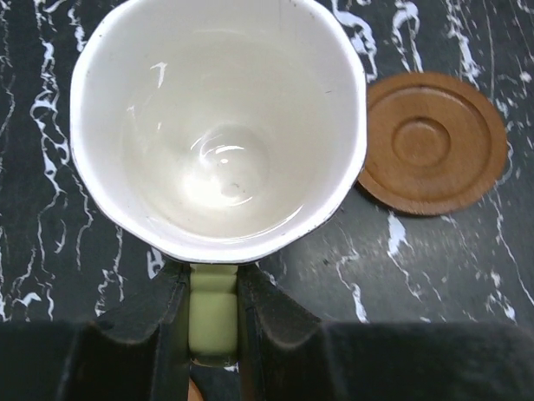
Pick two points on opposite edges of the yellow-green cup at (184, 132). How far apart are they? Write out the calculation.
True span ≈ 7.8 cm
Edge pixels: (70, 132), (366, 132)
Span in pixels = 366 - 70 = 296 px
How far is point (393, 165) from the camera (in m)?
0.27
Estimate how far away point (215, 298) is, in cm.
11.2
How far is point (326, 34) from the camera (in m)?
0.10
